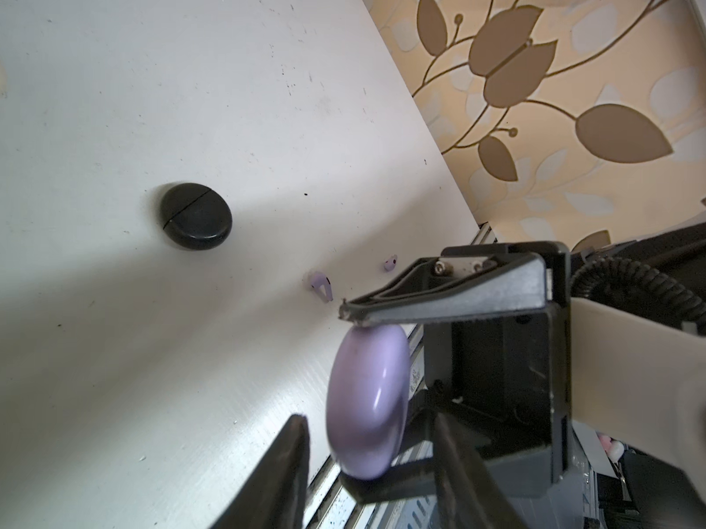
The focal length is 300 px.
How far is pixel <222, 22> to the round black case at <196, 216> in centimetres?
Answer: 24.0 centimetres
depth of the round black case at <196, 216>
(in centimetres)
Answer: 22.7 centimetres
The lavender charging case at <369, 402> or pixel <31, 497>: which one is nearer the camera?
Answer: the lavender charging case at <369, 402>
